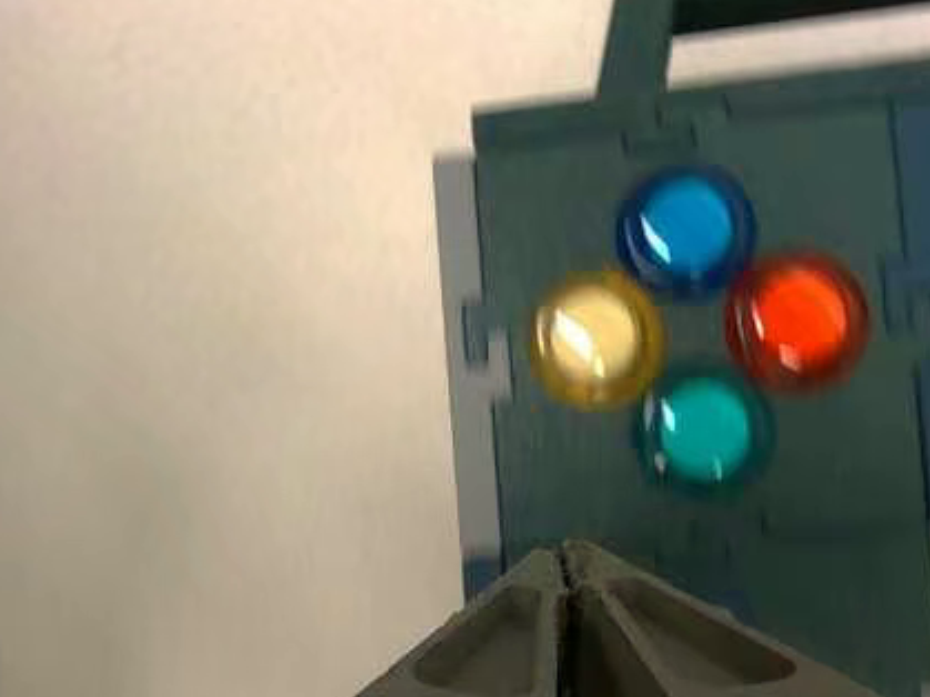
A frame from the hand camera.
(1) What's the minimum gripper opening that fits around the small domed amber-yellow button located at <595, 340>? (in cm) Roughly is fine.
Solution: Around 3 centimeters, I'd say.
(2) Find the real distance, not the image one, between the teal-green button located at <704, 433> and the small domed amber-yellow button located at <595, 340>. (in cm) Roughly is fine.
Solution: Estimated: 3 centimeters.
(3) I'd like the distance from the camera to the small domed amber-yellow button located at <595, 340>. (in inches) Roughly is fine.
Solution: It's about 9 inches away.
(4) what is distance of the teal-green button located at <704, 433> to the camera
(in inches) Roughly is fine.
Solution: It's 9 inches away.
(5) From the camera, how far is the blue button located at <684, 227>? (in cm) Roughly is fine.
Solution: The camera is 22 centimeters from the blue button located at <684, 227>.
